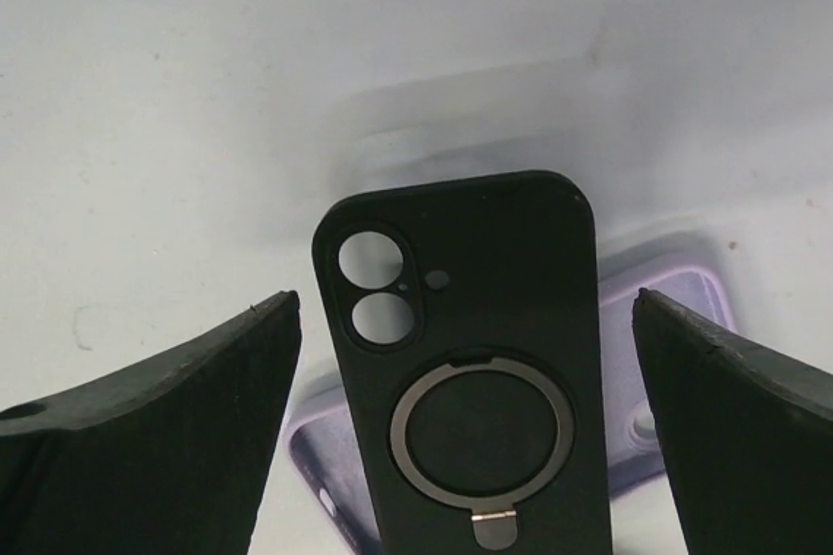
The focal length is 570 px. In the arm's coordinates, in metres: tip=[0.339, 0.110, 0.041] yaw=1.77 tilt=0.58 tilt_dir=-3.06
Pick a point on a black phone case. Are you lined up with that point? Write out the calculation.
Black phone case: pixel (512, 237)
Where the gripper would land: (465, 286)
Gap right in the image ≈ 0.012 m
Gap up in the image ≈ 0.014 m
Image right, in the arm's axes = (cos(yaw), sin(yaw)) = (cos(1.77), sin(1.77)) = (-0.198, 0.980)
Image up, in the arm's axes = (-sin(yaw), cos(yaw)) = (-0.980, -0.198)
Move = gap right × image right + gap up × image up = 0.012 × (-0.198, 0.980) + 0.014 × (-0.980, -0.198) = (-0.016, 0.009) m
Target = tip + move = (0.339, 0.110) + (-0.016, 0.009) = (0.323, 0.119) m
Length of the move = √((-0.016)² + 0.009²) = 0.018 m
Lined up (within 0.02 m)? 0.018 < 0.02, so yes
